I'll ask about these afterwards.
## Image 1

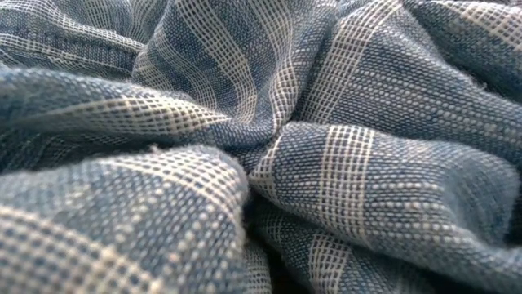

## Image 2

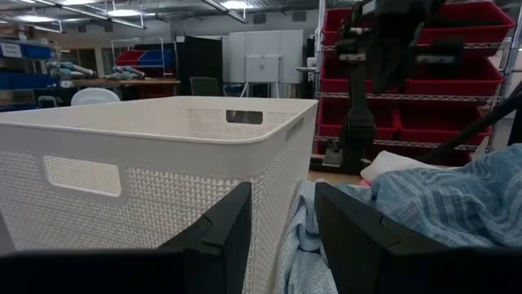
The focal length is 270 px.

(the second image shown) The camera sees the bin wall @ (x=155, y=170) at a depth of 0.18 m.
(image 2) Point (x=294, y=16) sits 5.11 m from the camera.
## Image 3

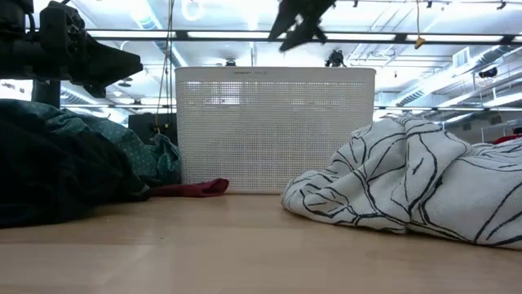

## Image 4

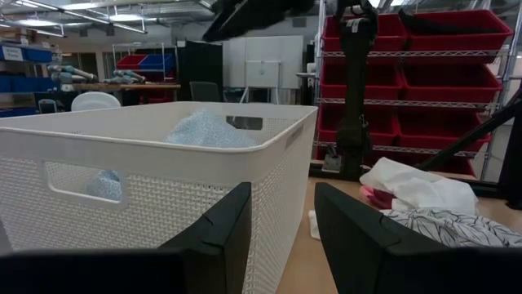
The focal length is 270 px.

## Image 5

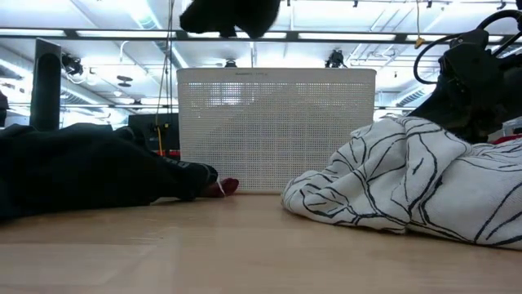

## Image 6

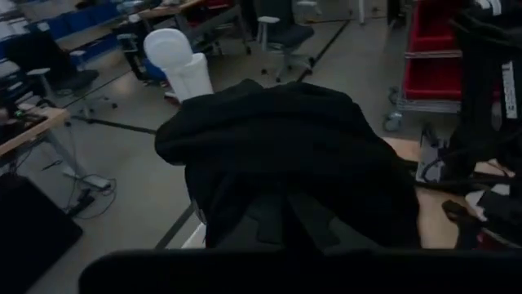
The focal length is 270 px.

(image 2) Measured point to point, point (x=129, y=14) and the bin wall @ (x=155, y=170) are 6.51 m apart.
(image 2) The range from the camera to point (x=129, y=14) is 5.41 m.
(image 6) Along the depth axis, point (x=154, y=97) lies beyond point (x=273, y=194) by 3.57 m.
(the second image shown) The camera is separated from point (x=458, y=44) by 0.37 m.
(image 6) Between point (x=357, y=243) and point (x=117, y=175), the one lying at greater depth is point (x=117, y=175).
